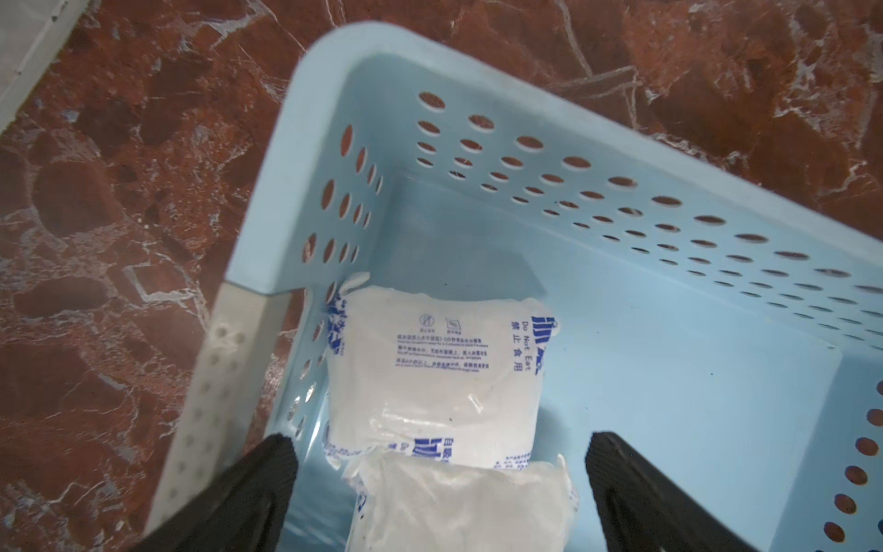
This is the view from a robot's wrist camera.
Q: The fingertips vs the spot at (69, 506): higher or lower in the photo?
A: Higher.
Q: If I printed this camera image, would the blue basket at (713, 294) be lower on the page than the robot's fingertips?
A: No.
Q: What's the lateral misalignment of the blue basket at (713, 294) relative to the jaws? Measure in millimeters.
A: 144 millimetres right.
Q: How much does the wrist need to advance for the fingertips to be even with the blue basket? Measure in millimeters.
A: 79 millimetres.
